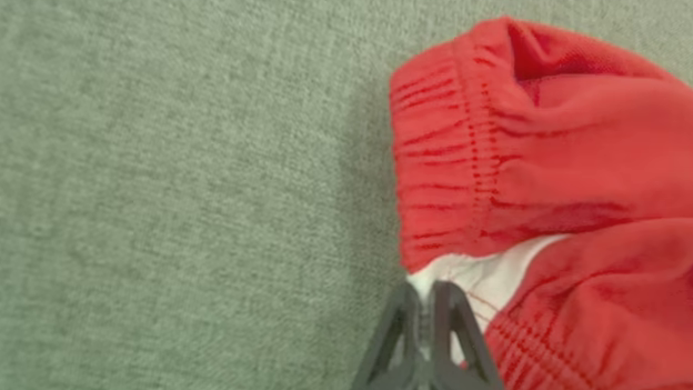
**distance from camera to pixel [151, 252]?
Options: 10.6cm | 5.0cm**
10.6cm

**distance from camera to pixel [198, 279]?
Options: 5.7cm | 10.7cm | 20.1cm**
10.7cm

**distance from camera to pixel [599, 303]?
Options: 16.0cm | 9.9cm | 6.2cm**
9.9cm

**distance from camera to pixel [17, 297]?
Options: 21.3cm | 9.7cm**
9.7cm

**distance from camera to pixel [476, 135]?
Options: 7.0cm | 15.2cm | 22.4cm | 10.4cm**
10.4cm

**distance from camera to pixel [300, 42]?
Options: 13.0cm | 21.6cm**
13.0cm

